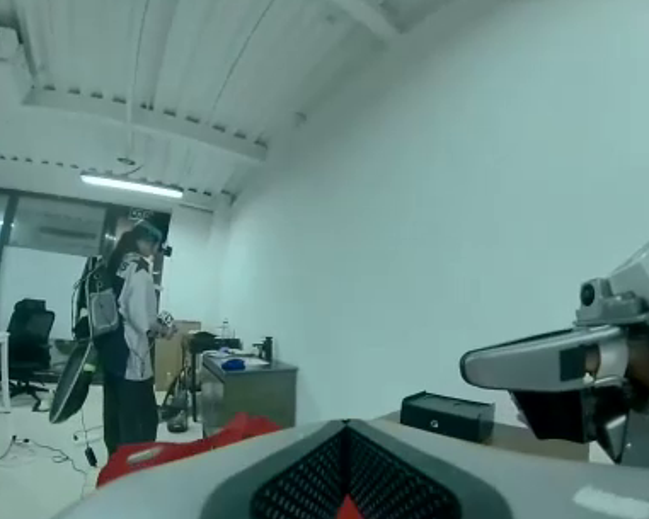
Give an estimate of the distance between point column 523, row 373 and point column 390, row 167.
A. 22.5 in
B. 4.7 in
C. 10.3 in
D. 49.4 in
D
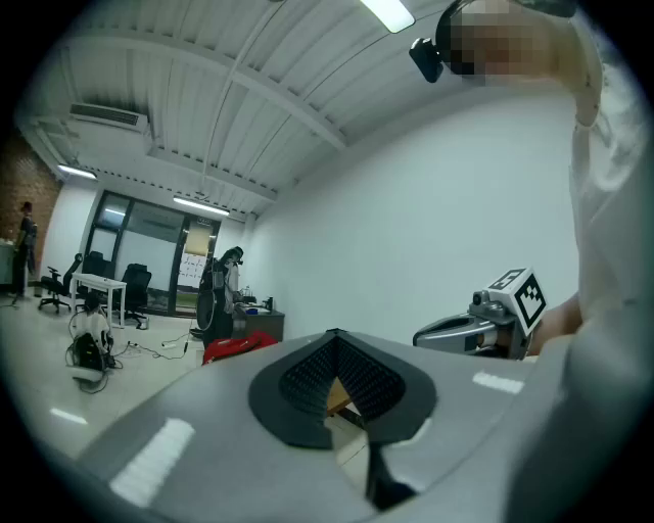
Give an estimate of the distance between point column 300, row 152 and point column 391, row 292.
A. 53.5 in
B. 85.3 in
B
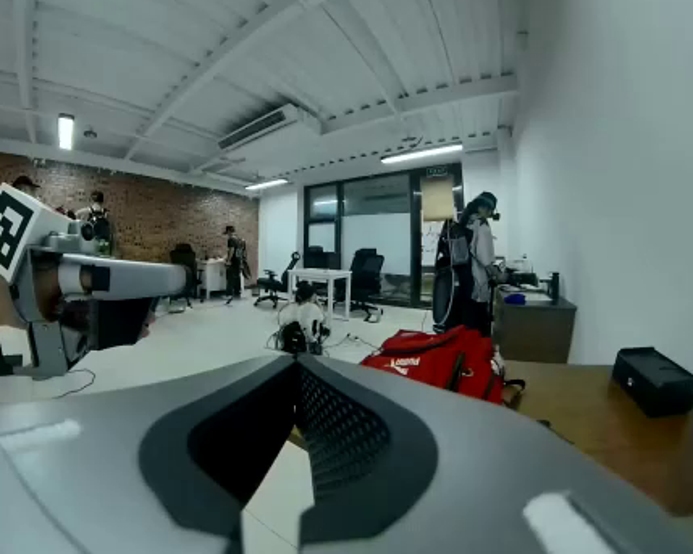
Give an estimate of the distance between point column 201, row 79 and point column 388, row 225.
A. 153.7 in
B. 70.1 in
A
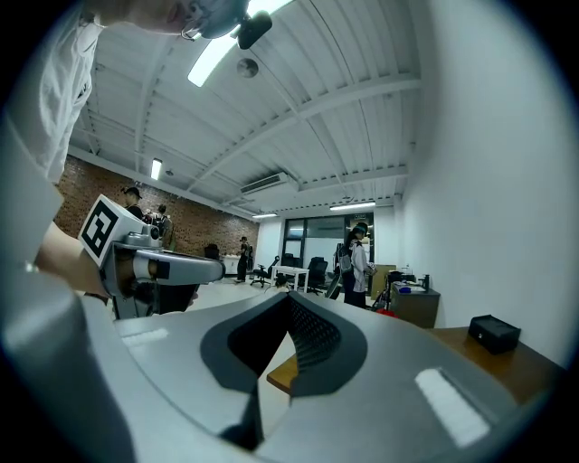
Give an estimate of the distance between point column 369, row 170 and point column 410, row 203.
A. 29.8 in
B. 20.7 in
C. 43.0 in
C
